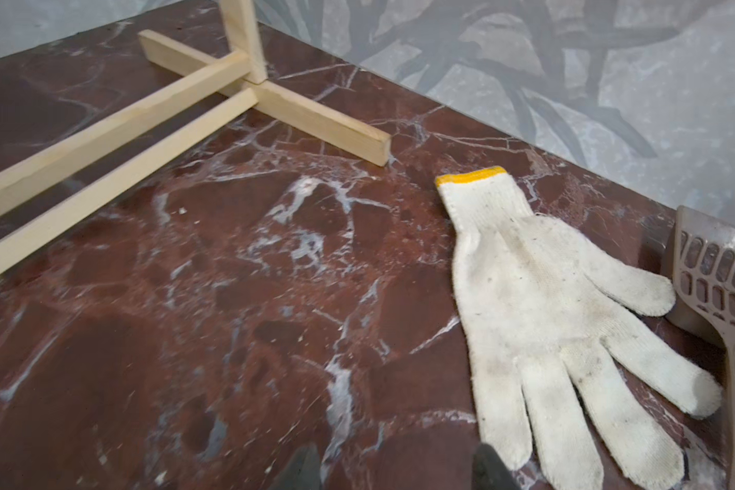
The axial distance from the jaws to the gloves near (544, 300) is 5.1 in.
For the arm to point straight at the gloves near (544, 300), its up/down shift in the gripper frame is 1.3 in down.
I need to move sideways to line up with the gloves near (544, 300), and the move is 3.8 in right.
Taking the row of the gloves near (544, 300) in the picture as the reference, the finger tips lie below it.
